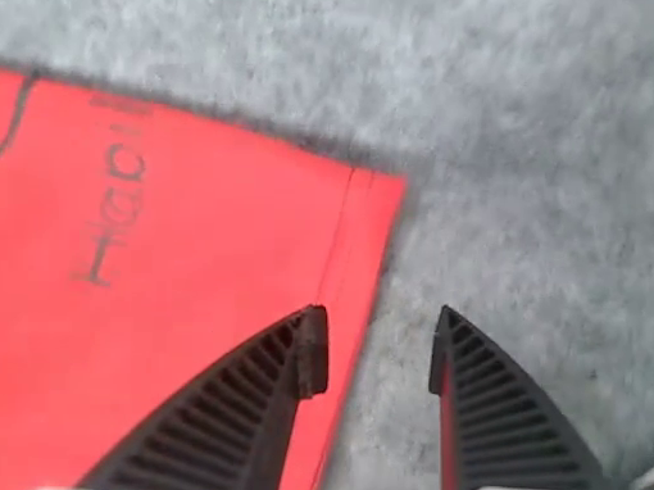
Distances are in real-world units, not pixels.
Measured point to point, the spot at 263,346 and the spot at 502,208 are 10.5 cm apart.
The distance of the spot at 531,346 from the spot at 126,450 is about 15.0 cm.
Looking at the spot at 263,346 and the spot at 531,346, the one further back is the spot at 531,346.
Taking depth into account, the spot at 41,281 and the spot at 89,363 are 3.0 cm apart.
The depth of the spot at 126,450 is 8.6 cm.
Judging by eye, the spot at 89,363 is 19.3 cm from the camera.
